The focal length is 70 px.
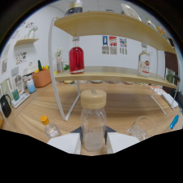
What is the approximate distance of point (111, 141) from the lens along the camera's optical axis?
0.072 metres

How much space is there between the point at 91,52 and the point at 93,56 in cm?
10.4

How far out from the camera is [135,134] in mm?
104

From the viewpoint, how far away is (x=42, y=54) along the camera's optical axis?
32.05 inches

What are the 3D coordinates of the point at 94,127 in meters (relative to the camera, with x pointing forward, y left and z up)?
(0.099, -0.004, -0.055)

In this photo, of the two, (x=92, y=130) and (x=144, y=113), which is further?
(x=144, y=113)

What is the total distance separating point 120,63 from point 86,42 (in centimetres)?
111.4

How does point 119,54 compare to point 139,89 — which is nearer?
point 139,89

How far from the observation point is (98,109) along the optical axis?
101 mm

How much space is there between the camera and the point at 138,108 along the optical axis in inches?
10.76

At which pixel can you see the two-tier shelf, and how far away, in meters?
[110,74], 0.152 meters

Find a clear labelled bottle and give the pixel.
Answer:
[144,61]

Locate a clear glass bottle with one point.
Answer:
(93, 123)

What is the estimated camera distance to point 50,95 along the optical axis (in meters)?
0.403

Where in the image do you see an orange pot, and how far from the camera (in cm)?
[42,78], 51.2 cm

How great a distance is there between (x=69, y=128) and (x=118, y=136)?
0.173 meters

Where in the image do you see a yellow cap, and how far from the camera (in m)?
(44, 119), 0.111 m

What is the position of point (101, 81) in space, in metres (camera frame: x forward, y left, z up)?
(0.582, -0.084, 0.089)

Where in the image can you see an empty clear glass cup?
[140, 127]

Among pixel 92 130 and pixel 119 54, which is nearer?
pixel 92 130

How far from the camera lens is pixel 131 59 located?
5.383 ft

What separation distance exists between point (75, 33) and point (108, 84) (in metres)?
0.434

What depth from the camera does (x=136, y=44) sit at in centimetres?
138.2
